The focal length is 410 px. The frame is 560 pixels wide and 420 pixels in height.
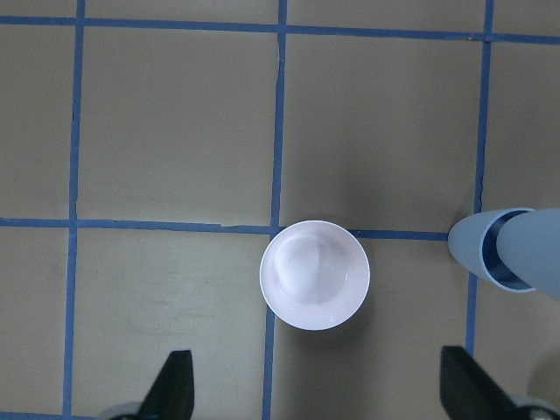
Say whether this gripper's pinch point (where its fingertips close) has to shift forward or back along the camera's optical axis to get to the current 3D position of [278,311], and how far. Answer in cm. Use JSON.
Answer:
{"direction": "forward", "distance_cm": 28.7}

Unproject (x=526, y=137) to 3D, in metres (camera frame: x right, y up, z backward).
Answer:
(0.290, 0.088, -0.482)

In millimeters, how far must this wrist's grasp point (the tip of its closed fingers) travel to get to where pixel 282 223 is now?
328

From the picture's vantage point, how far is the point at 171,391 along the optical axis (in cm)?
11.9

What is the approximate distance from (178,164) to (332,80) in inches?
8.23

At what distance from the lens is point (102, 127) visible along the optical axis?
1.584 ft

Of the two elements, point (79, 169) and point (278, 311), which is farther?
point (79, 169)

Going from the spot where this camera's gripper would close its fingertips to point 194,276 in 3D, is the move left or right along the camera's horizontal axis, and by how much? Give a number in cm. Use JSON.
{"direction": "left", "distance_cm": 11.7}

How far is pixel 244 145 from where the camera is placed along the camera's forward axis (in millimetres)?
483

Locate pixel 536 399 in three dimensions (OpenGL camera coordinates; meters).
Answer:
(0.307, -0.227, -0.487)

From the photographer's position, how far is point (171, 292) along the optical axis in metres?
0.486

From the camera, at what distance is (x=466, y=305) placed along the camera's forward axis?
1.594 feet

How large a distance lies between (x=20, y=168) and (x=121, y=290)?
189 mm

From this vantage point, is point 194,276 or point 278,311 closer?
point 278,311

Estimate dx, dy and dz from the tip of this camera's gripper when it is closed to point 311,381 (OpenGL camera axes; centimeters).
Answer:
(2.3, -14.7, -32.8)

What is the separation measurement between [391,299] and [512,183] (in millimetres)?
200

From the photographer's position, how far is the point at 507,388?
48.8cm

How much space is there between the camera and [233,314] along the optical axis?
0.487 meters

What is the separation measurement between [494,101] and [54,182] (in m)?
0.533

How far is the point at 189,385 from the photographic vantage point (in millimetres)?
142

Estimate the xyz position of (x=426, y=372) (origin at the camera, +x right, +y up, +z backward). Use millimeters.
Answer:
(173, -193, -487)

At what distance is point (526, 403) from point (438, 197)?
272 millimetres

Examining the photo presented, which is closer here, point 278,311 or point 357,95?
point 278,311

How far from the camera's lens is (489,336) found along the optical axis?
48.6 centimetres

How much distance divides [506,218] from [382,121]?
0.571ft
